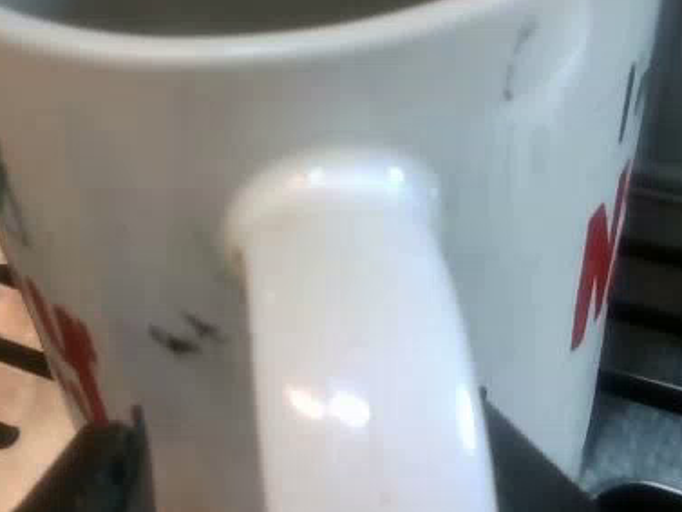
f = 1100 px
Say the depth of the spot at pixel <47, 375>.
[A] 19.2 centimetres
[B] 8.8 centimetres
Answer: A
